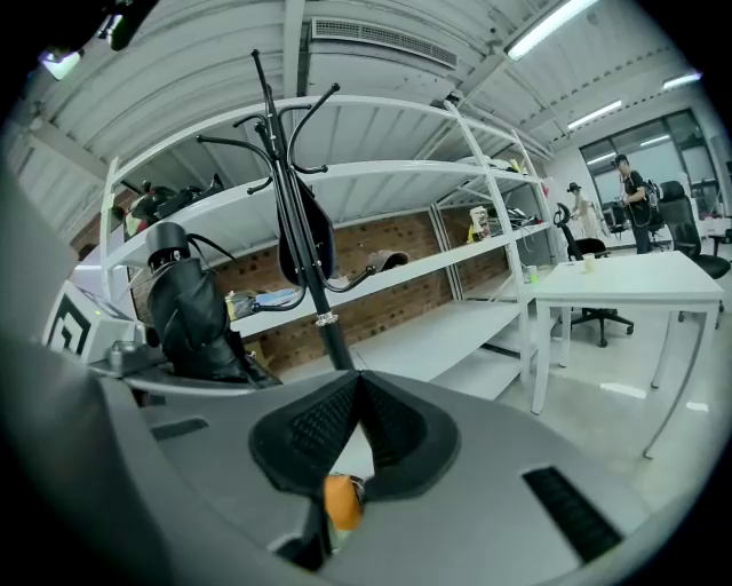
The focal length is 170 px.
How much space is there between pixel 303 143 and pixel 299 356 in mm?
1336

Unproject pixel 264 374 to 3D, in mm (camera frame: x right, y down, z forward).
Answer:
(-81, 68, 118)

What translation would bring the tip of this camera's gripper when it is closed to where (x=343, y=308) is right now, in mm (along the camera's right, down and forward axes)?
(-155, 83, 1106)

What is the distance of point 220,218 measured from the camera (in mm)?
509

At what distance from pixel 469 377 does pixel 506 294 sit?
63.3cm

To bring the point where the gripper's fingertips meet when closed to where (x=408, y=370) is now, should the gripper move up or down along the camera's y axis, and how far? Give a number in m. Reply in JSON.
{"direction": "down", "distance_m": 0.305}

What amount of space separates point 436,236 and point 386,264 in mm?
921

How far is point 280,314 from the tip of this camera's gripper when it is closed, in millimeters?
451

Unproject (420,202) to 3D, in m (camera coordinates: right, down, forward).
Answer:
(0.404, -0.657, 1.188)

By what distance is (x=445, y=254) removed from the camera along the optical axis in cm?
66.5

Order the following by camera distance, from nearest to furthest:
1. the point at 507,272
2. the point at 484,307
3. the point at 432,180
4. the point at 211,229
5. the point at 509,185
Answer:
the point at 211,229 < the point at 432,180 < the point at 484,307 < the point at 509,185 < the point at 507,272

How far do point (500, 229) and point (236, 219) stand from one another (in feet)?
5.452

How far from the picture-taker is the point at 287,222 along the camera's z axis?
0.351 meters

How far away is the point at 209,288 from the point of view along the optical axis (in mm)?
102

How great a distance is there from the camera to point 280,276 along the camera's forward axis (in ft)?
3.583

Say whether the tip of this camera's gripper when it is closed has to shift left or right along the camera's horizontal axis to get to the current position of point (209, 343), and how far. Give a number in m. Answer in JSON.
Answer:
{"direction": "left", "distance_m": 0.105}

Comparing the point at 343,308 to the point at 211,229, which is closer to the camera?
the point at 211,229

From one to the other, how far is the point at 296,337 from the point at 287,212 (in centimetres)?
96.3

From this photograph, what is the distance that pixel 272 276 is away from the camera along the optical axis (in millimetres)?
1076

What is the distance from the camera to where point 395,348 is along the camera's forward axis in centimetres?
94.6

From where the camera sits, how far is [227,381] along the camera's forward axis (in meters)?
0.093

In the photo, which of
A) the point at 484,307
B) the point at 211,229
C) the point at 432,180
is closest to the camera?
the point at 211,229

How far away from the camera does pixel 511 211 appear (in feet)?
3.440

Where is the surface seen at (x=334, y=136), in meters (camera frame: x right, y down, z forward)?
(-0.184, -0.876, 0.793)

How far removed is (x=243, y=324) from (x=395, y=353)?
0.728 metres

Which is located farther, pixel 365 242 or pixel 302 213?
pixel 365 242

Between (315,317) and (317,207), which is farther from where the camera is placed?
(315,317)
